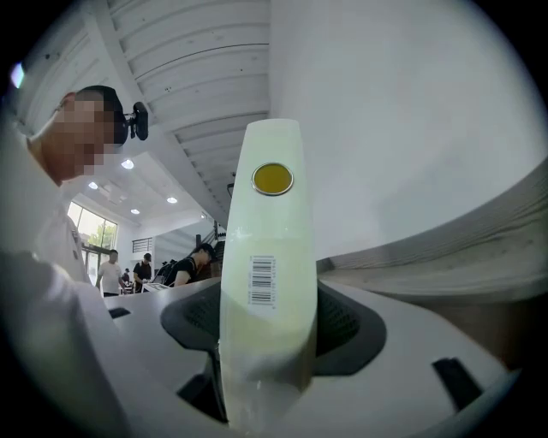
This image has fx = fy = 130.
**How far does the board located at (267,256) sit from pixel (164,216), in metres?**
distance from pixel (164,216) to the board located at (267,256) is roughly 8.665 metres

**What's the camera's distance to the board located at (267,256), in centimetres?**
The camera sees the board located at (267,256) at a depth of 9.5 centimetres.

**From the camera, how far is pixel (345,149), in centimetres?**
The z-distance from the camera to pixel (345,149) is 34.0 centimetres.

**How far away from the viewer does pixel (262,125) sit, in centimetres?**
Relative to the camera, pixel (262,125) sits at a depth of 12.7 centimetres.

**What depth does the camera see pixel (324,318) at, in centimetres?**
Seen from the camera, pixel (324,318) lies at a depth of 8.0 centimetres.

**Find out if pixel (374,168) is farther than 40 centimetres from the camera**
No

